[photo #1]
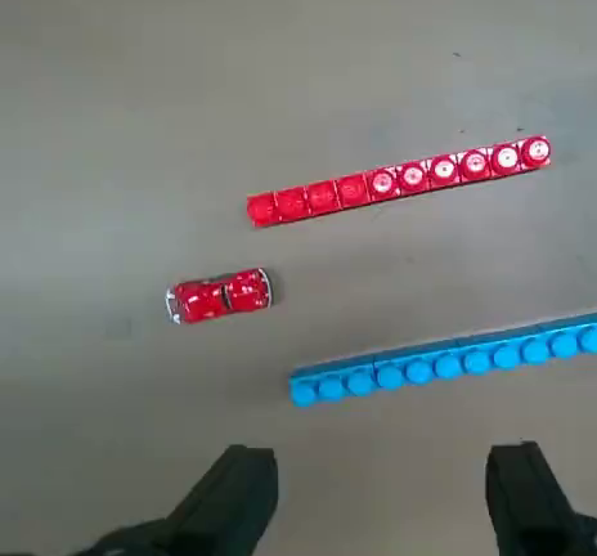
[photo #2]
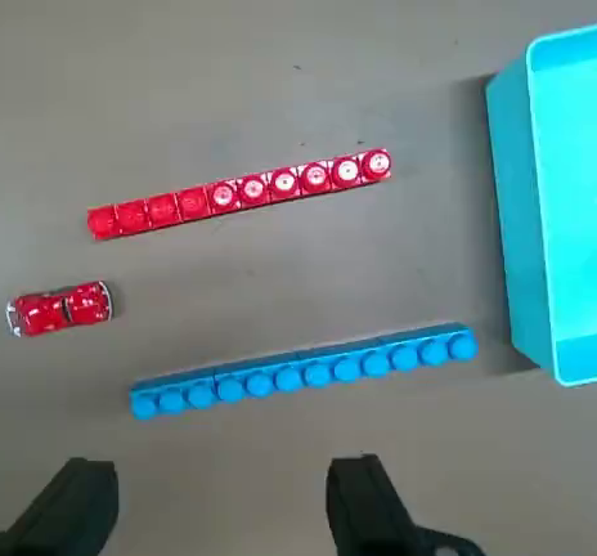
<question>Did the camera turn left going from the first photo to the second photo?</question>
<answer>no</answer>
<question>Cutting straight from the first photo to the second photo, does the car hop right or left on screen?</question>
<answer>left</answer>
